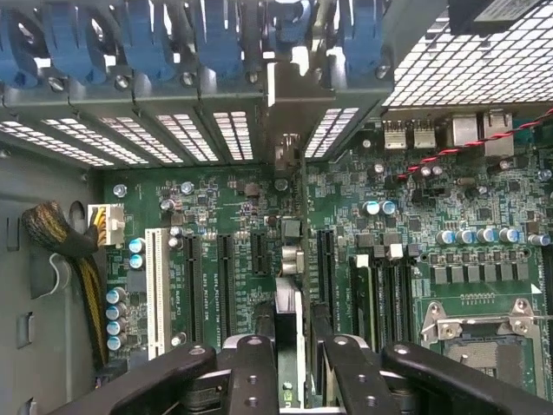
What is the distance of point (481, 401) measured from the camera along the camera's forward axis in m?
0.078

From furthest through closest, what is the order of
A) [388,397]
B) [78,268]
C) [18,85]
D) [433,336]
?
1. [433,336]
2. [78,268]
3. [18,85]
4. [388,397]

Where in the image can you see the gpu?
(288, 260)

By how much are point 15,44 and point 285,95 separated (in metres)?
0.077

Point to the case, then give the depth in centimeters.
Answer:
(145, 134), 14.2 centimeters

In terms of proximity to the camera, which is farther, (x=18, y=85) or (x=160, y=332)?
(x=160, y=332)

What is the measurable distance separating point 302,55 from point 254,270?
13.0cm

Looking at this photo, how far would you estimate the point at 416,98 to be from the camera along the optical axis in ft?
0.559

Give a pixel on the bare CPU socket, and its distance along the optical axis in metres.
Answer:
[480, 325], 0.209 metres

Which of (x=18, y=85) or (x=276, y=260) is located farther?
(x=276, y=260)

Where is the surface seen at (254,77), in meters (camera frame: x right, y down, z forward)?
(-0.007, -0.041, 0.107)

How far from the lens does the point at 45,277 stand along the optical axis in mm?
163

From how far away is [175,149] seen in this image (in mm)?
171

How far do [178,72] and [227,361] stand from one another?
0.292 ft

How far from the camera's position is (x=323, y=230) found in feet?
0.675

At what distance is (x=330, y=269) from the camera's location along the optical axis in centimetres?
20.7

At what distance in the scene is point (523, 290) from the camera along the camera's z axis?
0.699 ft

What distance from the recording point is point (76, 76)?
9.9cm

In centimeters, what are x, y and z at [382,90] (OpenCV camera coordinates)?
(3.4, -3.7, 10.9)

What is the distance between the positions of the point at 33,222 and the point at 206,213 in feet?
0.300
